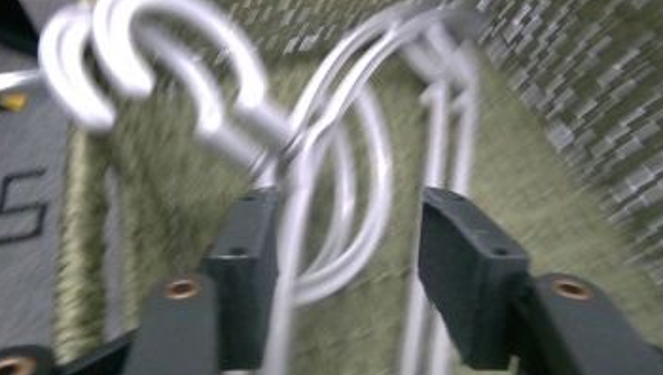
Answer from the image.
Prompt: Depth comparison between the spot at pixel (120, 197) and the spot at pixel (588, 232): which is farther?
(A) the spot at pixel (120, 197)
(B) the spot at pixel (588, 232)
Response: B

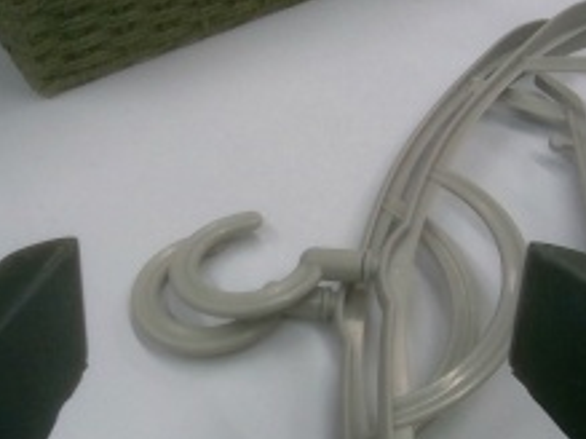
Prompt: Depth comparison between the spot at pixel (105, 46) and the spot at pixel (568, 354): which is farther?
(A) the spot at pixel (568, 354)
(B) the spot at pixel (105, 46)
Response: B

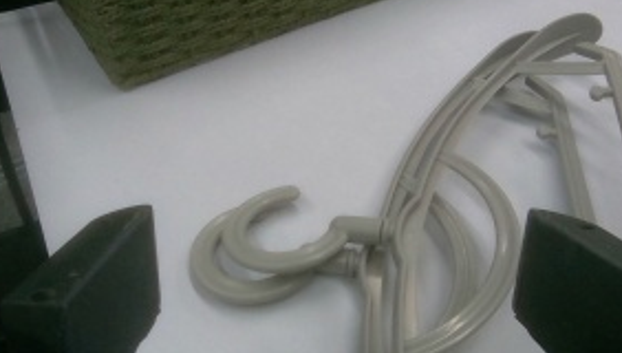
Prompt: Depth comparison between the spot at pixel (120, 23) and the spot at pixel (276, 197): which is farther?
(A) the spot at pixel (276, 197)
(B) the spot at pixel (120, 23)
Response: B

